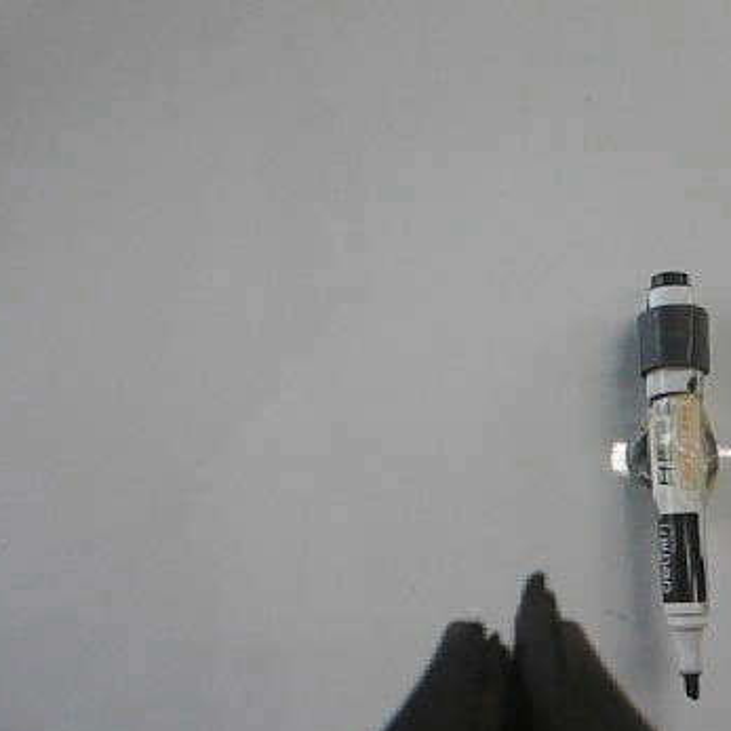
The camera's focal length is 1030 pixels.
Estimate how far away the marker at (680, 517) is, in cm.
33.4
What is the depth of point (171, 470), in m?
0.359
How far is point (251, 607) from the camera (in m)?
0.355
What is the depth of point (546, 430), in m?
0.357
